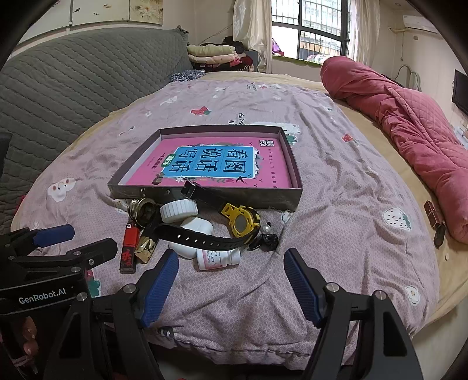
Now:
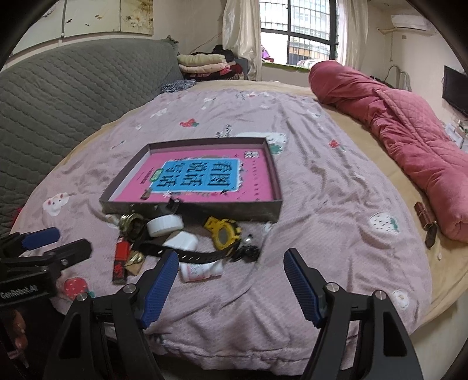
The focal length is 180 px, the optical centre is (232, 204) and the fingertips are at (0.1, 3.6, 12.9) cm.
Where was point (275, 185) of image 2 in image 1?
[292, 173]
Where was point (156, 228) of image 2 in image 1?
[170, 212]
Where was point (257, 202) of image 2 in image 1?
[275, 189]
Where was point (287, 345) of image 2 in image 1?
[304, 339]
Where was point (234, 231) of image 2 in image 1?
[253, 218]
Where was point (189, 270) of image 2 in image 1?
[206, 258]
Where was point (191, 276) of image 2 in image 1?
[207, 264]
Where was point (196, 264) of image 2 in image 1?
[213, 251]
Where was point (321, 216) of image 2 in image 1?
[338, 207]
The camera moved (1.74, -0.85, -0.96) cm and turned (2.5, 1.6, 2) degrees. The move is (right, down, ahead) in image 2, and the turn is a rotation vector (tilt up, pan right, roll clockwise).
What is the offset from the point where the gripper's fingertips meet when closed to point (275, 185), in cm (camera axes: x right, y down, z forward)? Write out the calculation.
In image 1: (292, 173)
Lens distortion: too large to triangulate
Depth by eye ≈ 28.8 cm
Right of the camera ≈ 7.0 cm
Down from the camera ≈ -3.2 cm
Offset = (right, down, depth) − fingertips = (7.0, -3.2, 28.8) − (0.1, 3.6, 12.9) = (6.9, -6.8, 15.9) cm
Between the fingers? no
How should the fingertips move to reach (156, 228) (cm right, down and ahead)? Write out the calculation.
In image 1: (170, 212)
Lens distortion: small
Corrected for the turn = (170, 212) rotated by (-2.5, -1.6, -2) degrees = (165, 222)
Disparity in x = 165 − 156 = 9 px, too small to triangulate
Depth by eye ≈ 21.6 cm
Right of the camera ≈ -9.7 cm
Down from the camera ≈ 3.1 cm
Offset = (right, down, depth) − fingertips = (-9.7, 3.1, 21.6) − (0.1, 3.6, 12.9) = (-9.8, -0.5, 8.7) cm
Between the fingers? no
